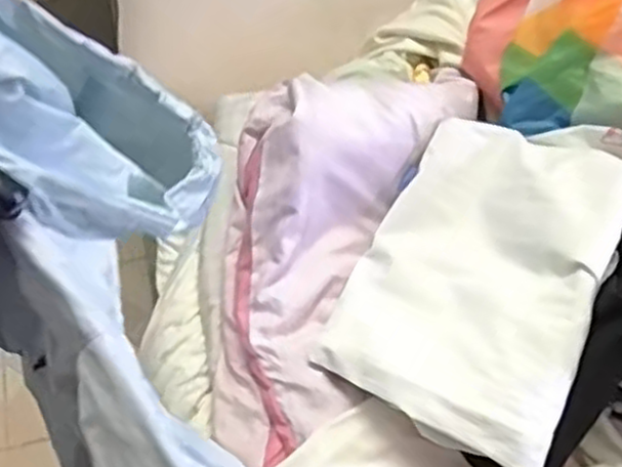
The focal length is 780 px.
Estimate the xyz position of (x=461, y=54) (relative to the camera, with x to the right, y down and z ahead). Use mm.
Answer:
(163, -192, 847)

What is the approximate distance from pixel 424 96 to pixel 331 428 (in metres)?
0.336

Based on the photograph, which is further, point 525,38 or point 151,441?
point 525,38

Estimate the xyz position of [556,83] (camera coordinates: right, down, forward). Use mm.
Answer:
(234, -142, 744)

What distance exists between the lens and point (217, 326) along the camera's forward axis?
29.57 inches

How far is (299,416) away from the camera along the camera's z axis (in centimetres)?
67.0

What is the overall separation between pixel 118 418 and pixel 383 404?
0.456m

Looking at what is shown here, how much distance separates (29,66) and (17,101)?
1.6 cm

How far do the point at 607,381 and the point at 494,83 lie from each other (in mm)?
325

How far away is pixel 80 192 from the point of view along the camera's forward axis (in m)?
0.270

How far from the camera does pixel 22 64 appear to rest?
281mm

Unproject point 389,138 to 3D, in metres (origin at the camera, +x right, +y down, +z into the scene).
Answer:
(0.072, -0.086, 0.711)

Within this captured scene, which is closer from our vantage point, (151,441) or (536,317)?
(151,441)

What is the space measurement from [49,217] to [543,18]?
0.627 m

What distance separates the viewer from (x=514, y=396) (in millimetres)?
604

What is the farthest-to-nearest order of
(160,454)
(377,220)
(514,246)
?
(377,220)
(514,246)
(160,454)

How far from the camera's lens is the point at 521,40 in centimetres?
77.4

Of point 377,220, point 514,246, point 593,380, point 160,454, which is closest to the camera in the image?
point 160,454

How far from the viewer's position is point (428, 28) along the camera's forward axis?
87.9cm

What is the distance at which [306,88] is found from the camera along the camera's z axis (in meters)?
0.704

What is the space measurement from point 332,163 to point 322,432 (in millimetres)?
236

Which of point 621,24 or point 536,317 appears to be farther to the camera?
point 621,24

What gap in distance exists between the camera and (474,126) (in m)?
0.729
